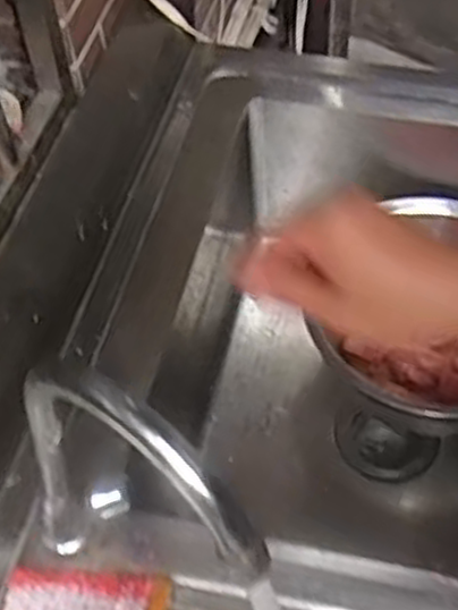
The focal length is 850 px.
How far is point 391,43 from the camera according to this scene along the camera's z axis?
6.388ft

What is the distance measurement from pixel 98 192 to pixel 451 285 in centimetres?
40.9

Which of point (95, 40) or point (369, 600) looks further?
point (95, 40)

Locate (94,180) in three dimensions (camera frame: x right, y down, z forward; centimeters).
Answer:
(-12.3, -11.4, 77.2)

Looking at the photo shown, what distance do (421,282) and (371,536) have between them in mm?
530

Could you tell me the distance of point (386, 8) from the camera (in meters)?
1.945

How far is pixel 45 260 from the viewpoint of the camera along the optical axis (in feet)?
2.260

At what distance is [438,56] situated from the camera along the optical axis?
1.943 metres

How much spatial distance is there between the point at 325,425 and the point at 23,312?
0.442 metres

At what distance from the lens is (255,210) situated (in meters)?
1.066

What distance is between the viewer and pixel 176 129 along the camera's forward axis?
2.976ft

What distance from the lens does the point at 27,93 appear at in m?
0.812

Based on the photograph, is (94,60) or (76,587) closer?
(76,587)

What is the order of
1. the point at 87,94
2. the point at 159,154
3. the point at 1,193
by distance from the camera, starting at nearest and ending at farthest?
the point at 1,193 < the point at 87,94 < the point at 159,154

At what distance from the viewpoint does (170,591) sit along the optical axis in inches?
24.28

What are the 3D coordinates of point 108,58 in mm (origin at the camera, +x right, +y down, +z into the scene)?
(-123, -250, 845)

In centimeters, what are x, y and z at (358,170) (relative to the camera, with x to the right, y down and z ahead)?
(15.4, -15.9, 99.2)

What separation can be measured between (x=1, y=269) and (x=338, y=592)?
339 millimetres

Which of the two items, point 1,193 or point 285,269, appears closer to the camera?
point 285,269

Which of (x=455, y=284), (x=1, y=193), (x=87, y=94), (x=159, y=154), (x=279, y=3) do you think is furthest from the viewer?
(x=279, y=3)

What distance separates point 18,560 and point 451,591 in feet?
0.999

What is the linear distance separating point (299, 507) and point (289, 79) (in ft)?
1.541

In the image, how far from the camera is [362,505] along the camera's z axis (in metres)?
0.939
